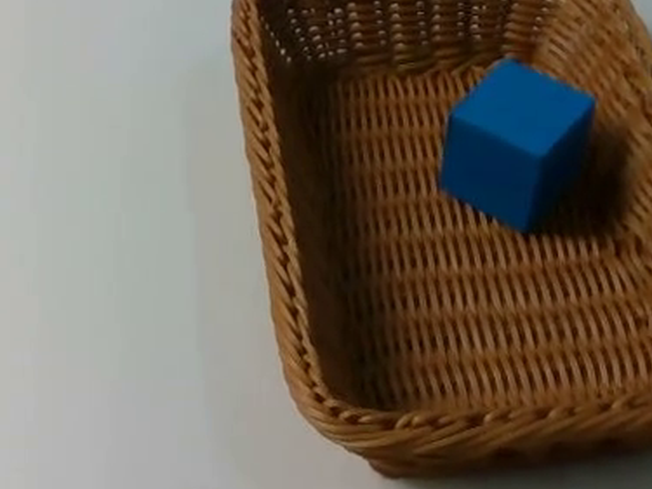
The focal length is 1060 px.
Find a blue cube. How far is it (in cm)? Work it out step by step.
Pixel: (517, 134)
Endpoints: (483, 211), (545, 75)
Apparent size = √((545 - 483)² + (211 - 75)²) = 149 px
True size ≈ 7.0 cm
Depth = focal length · true size / apparent size = 1060 · 7.0 / 149 = 49.8 cm
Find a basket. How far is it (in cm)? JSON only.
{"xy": [452, 343], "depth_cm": 47.5}
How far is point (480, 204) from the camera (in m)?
0.521
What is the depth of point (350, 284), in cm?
50.0
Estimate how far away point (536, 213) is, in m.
0.508
